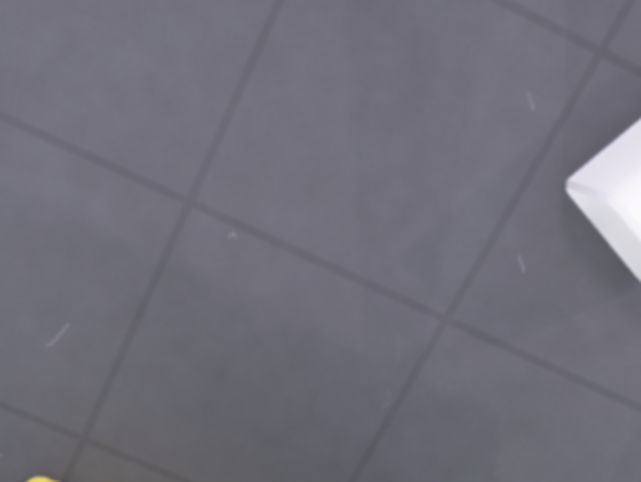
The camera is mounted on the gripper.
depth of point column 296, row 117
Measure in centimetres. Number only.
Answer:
13.3
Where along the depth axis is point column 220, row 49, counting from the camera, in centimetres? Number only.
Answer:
12.9
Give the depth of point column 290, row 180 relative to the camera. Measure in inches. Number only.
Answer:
5.3
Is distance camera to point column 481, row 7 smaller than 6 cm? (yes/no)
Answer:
no
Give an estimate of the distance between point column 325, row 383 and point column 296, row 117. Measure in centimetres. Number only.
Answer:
5.2
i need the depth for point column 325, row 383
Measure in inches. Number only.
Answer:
5.7
